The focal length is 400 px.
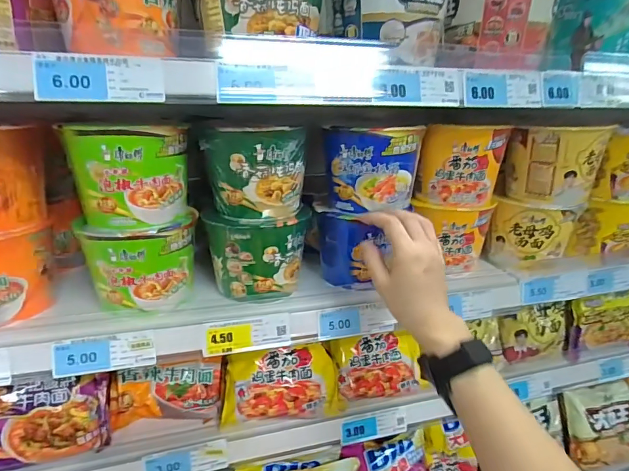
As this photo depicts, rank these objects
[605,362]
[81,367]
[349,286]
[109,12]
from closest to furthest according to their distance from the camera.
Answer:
1. [109,12]
2. [81,367]
3. [349,286]
4. [605,362]

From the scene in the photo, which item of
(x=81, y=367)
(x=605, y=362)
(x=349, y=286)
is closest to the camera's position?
(x=81, y=367)

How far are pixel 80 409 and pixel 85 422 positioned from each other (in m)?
0.02

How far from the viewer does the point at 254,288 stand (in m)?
0.48

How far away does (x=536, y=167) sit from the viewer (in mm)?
552

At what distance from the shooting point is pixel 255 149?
429mm

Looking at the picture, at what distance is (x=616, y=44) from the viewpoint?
1.765ft

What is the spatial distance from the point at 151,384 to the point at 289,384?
182mm

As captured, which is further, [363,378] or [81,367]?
[363,378]

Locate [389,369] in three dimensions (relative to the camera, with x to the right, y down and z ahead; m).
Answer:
(0.107, 0.193, 0.577)

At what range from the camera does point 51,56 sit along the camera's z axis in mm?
328

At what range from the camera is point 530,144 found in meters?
0.55

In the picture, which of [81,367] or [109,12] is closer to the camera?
[109,12]

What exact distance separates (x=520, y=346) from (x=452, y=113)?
0.39m

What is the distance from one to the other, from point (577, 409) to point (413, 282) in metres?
0.58

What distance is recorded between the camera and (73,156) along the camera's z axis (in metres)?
0.40

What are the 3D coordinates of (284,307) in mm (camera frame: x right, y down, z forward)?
(-36, 87, 484)

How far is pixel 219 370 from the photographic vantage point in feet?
1.78

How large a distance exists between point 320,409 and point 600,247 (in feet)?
1.64

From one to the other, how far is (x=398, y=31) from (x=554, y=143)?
0.27 m

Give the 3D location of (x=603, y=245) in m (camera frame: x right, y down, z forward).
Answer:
(0.453, 0.016, 0.631)

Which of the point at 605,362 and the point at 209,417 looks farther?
the point at 605,362

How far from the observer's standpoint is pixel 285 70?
1.241 feet
